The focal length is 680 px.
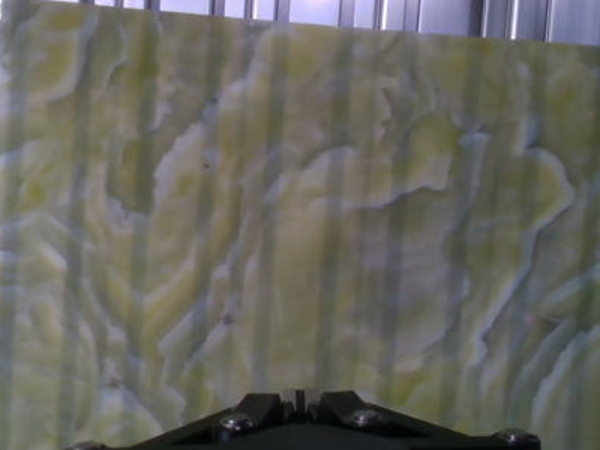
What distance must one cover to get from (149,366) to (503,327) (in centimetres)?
22.2

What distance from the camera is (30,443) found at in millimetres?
434

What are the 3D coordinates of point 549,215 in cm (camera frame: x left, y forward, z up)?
(-15.4, 41.6, 0.6)

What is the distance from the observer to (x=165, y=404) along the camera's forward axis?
16.93 inches

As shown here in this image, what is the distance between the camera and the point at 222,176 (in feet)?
1.376

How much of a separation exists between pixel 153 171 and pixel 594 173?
0.271 meters

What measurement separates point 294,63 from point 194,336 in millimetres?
181

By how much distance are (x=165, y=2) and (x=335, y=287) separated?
204 mm

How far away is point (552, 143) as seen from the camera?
413mm

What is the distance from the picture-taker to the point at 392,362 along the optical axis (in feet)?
1.393

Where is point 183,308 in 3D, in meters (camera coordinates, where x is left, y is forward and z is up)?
(0.073, 0.426, -0.052)

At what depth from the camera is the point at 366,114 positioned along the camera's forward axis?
0.415 m

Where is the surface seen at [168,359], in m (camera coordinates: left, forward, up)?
(0.082, 0.428, -0.084)

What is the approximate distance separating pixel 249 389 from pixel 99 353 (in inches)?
3.80

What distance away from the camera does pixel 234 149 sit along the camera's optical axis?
418 millimetres

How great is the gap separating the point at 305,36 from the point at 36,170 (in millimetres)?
185

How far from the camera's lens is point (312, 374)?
1.400ft

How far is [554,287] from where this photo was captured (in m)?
0.418
